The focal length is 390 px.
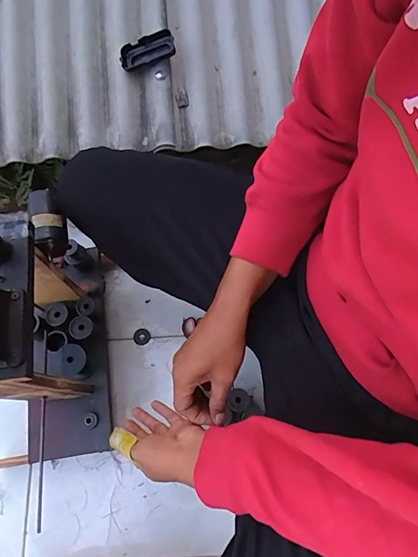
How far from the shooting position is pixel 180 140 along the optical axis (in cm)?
77.8

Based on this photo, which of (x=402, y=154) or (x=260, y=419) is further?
(x=260, y=419)

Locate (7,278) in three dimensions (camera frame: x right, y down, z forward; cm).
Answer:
(-24.3, 0.0, 47.4)

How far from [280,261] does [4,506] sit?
70.0cm

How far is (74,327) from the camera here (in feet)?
2.40

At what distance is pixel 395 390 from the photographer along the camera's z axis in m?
0.38

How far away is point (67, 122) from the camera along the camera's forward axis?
79.5cm

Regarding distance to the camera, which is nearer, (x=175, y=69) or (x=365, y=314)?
(x=365, y=314)

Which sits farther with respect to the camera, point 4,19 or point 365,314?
point 4,19

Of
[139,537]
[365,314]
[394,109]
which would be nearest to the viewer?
[394,109]

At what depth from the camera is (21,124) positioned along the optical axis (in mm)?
797

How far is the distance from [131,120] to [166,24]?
209 millimetres

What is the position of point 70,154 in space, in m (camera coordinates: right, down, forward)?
(-0.278, -0.249, 0.787)

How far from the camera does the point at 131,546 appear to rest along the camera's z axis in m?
0.71

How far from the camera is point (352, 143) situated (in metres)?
0.42

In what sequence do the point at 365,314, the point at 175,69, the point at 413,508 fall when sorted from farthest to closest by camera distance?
the point at 175,69
the point at 365,314
the point at 413,508

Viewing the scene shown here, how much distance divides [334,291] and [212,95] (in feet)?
1.80

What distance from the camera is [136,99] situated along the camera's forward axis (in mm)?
795

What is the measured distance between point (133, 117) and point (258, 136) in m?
0.26

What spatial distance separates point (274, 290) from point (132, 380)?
43.8 cm

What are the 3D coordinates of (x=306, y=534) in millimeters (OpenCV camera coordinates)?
(83, 220, 337)

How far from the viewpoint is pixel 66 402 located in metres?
0.72

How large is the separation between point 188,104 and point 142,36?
0.540ft
